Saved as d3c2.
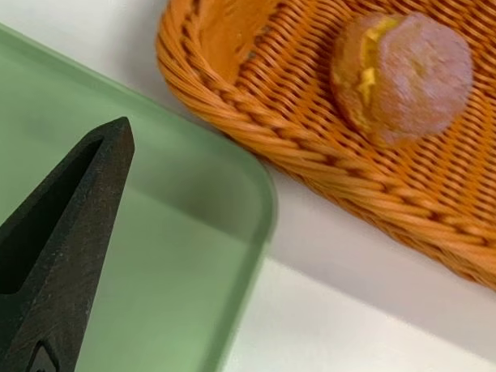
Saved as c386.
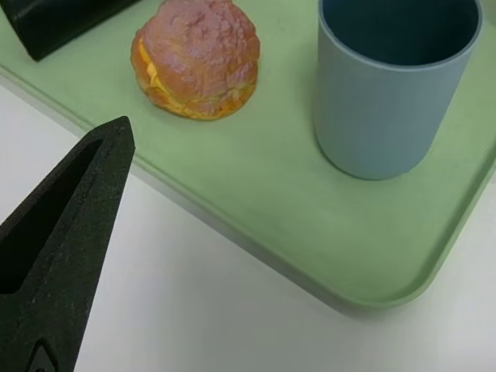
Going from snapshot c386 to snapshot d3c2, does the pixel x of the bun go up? Yes.
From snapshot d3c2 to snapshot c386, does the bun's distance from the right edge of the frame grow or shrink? Grow.
